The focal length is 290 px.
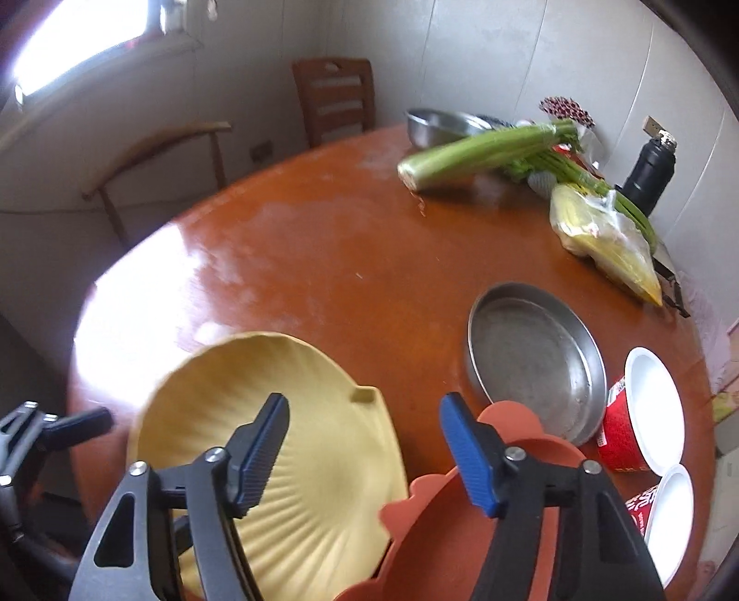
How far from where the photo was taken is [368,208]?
0.929 feet

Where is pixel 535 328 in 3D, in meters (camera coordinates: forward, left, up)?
(0.210, -0.143, -0.004)

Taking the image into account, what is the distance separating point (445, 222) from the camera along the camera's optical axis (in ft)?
0.94

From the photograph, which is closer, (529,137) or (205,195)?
(529,137)

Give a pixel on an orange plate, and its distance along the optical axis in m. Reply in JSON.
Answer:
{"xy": [444, 546], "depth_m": 0.111}

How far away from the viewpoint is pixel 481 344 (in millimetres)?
196

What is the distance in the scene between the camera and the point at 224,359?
0.15 metres

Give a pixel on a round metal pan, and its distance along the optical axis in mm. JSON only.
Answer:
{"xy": [536, 356], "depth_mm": 195}

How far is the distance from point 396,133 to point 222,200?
0.37 metres

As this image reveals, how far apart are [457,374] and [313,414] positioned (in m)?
0.10

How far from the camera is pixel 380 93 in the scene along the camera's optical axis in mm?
910

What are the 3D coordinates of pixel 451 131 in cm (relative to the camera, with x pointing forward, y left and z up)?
(33.5, -12.7, 28.3)

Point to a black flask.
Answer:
[651, 171]

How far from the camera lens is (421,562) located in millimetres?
103

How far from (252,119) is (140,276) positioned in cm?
100.7

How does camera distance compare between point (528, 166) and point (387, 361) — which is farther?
point (528, 166)

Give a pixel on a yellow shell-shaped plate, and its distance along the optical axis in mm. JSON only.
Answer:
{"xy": [305, 444], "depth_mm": 142}

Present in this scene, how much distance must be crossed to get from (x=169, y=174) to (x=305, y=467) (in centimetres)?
97.6

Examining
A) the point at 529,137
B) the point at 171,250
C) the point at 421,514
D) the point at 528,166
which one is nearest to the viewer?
the point at 421,514

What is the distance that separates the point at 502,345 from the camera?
0.647ft

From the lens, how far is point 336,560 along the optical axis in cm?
10.2

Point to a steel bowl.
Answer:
(439, 125)
